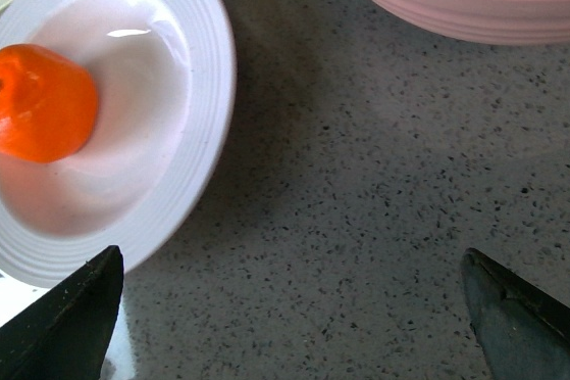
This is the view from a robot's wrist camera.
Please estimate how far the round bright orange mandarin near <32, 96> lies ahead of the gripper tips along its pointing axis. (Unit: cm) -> About 14.5 centimeters
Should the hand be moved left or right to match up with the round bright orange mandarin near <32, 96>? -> Left
